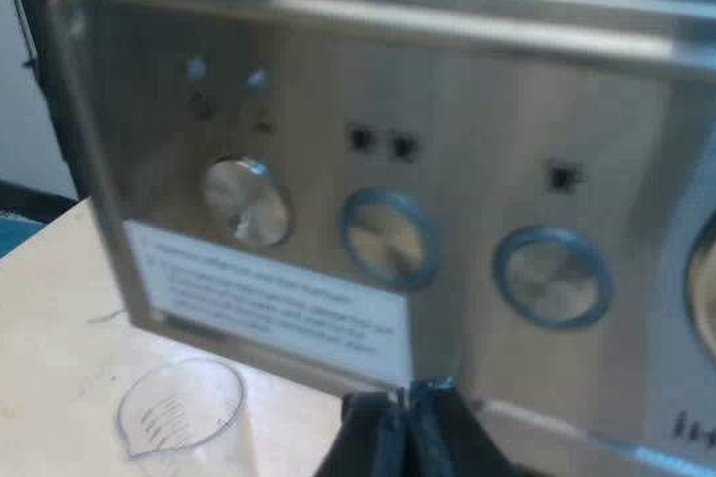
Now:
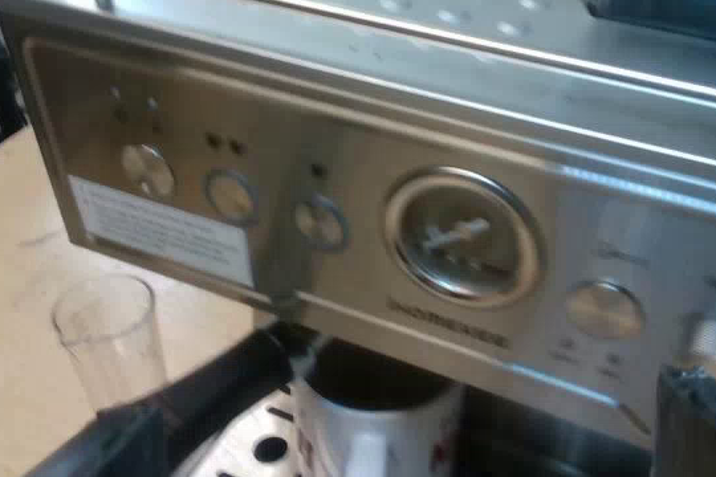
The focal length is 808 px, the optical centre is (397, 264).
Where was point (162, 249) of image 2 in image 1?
[266, 331]
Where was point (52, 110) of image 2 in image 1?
[96, 112]
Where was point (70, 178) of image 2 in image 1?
[128, 224]
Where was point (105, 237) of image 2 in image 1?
[180, 315]
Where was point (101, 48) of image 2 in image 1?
out of view
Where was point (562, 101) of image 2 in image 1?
out of view
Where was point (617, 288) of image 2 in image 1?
out of view
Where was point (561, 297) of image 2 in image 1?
out of view
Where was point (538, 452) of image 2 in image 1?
out of view
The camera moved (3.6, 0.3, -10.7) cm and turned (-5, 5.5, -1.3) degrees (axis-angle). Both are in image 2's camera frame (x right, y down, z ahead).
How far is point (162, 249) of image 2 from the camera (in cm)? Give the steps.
Same point in image 1: (266, 331)
Lens distortion: small
Corrected for the turn = (266, 331) rotated by (5, -5.5, 1.3) degrees = (185, 257)
Disparity in x = 185 - 162 = 23 px
Pixels from centre = 185 - 397 = -212 px
Depth = (focal length * move right - pixels from centre * move ahead) / disparity = (808 * 3.6 - (-212) * (-10.7)) / 23 = (2908.8 - 2268.4) / 23 = 640.4 / 23 = 27.8 cm
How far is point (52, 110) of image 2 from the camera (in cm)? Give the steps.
Same point in image 1: (96, 112)
Lens distortion: small
Corrected for the turn = (96, 112) rotated by (5, -5.5, 1.3) degrees = (1, 21)
Disparity in y = 21 - 110 = -89 px
Pixels from centre = 21 - 264 = -243 px
Depth = (focal length * move down - pixels from centre * move ahead) / disparity = (808 * 0.3 - (-243) * (-10.7)) / (-89) = (242.4 - 2600.1) / (-89) = -2357.7 / (-89) = 26.5 cm
